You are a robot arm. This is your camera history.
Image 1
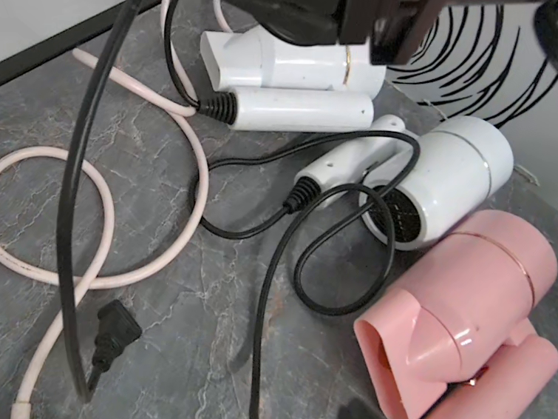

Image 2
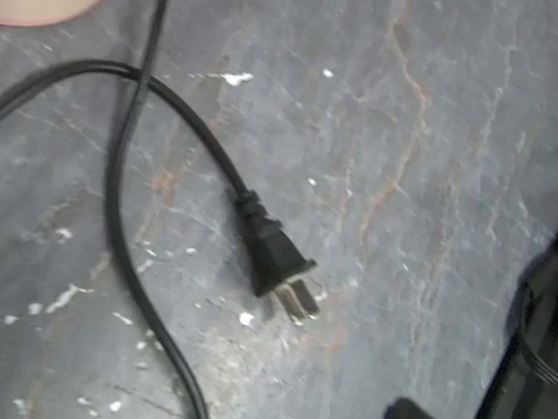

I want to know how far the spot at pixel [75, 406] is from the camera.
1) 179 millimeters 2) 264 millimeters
1
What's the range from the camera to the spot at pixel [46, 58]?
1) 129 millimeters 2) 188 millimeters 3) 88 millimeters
2
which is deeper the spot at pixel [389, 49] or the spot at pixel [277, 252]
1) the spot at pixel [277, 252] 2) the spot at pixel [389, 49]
2
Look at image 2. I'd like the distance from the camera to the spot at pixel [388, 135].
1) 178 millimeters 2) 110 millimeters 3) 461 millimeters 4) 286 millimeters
4
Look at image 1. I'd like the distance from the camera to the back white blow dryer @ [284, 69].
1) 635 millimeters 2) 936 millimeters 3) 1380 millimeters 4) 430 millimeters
4
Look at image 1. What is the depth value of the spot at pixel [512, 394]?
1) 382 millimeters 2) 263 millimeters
1
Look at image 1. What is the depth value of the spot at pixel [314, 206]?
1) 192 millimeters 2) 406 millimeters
2
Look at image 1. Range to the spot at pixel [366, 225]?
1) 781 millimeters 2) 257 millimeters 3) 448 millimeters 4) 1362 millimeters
3
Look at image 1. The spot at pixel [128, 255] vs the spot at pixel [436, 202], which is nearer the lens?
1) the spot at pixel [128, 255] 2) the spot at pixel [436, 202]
1
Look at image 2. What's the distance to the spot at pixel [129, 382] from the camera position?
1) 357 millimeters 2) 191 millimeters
2
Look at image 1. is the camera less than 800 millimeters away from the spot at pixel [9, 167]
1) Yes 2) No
1
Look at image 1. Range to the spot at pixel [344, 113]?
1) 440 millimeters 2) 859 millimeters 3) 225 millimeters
1
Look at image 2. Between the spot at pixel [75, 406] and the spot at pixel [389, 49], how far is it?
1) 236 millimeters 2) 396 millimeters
1
